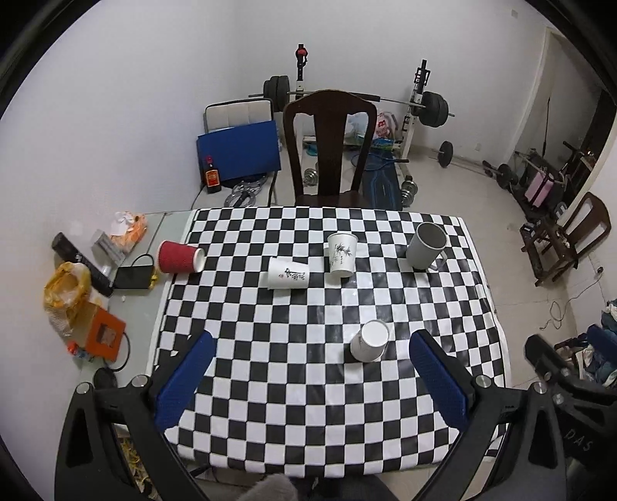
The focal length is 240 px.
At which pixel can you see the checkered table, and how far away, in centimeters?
[309,424], 37.7 centimeters

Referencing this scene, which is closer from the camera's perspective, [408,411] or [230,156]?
[408,411]

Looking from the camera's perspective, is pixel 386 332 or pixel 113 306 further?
pixel 113 306

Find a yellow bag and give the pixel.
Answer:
[66, 289]

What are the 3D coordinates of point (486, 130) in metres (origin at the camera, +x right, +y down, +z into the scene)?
(1.963, -1.446, 1.778)

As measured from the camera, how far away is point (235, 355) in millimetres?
452

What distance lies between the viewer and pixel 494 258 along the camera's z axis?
57.52 inches

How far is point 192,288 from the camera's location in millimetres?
539

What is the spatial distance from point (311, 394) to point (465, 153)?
114.24 inches

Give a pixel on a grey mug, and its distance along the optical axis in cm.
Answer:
[427, 247], 49.3 cm

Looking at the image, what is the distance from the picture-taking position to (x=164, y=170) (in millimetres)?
829

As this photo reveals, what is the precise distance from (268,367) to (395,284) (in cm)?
34.8

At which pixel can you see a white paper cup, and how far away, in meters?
(369, 340), 0.387 meters

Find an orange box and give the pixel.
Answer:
(104,335)

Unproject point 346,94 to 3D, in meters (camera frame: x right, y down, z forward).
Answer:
(0.159, -0.722, 0.836)

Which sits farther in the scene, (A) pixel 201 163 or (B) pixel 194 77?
(A) pixel 201 163

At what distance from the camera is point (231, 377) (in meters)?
0.426

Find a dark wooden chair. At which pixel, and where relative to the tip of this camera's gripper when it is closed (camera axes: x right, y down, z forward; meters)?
(330, 147), offset (0.093, -0.557, 0.869)

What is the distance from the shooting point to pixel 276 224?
650 millimetres

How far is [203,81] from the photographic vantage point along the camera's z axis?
931 mm

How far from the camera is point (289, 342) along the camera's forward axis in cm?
47.3

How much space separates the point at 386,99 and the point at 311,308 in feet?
6.088

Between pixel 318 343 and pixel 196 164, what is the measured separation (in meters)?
1.146
